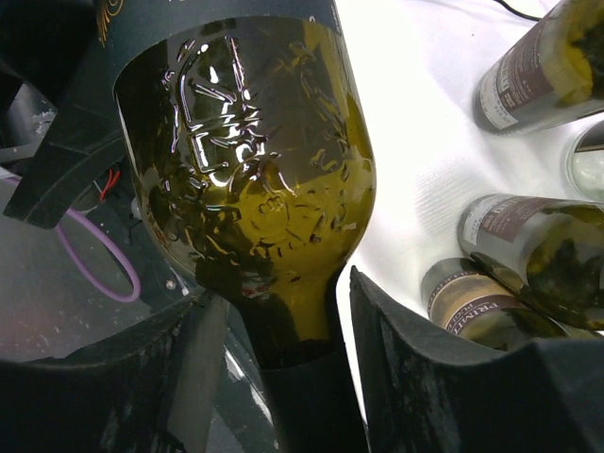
Query: Range to point (473,154)?
Result: around 38.3 centimeters
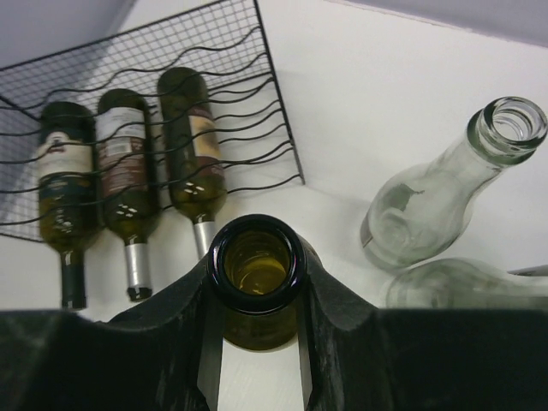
Query: Range to point (466,175)?
Result: around 19.2 centimeters
